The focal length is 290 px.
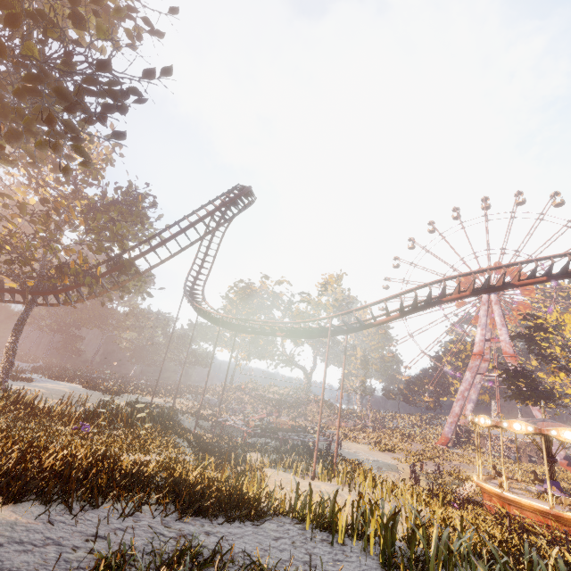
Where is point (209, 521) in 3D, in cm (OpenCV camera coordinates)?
(-158, 488, 590)

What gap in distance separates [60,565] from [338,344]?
212ft

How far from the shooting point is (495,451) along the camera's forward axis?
43969mm

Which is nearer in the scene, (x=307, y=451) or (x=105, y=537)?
(x=105, y=537)

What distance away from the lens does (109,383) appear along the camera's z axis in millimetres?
45719

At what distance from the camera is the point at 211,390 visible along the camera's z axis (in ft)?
211

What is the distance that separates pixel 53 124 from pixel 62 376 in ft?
145

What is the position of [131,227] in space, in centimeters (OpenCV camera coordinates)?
(-1309, -489, 2428)

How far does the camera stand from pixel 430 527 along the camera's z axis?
10219mm

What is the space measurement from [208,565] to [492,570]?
26.1 ft

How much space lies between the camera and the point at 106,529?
4.43 metres

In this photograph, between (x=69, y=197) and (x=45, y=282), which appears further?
(x=69, y=197)

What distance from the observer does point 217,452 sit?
1989 centimetres

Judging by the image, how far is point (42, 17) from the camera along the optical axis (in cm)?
607

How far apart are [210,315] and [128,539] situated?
23033 millimetres

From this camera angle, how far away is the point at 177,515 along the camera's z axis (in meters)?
5.80

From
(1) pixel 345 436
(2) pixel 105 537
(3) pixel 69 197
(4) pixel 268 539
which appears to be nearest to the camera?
(2) pixel 105 537

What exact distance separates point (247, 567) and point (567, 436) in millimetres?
18226

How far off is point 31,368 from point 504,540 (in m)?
62.8

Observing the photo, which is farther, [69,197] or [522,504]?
[69,197]

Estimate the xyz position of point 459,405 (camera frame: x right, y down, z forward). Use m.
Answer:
(28.66, 19.82, 47.16)

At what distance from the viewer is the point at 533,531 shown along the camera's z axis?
1391 cm

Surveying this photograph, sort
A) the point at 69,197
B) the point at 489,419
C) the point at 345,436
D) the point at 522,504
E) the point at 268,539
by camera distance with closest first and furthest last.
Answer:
the point at 268,539, the point at 522,504, the point at 489,419, the point at 69,197, the point at 345,436
